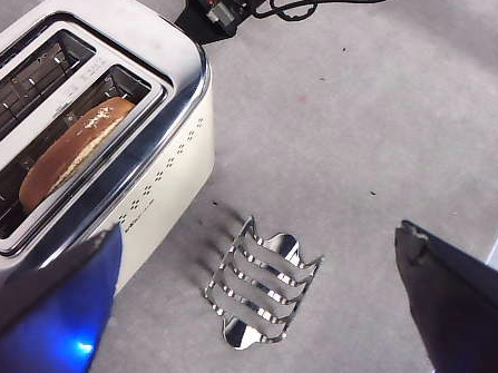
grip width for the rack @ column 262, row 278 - 9 cm
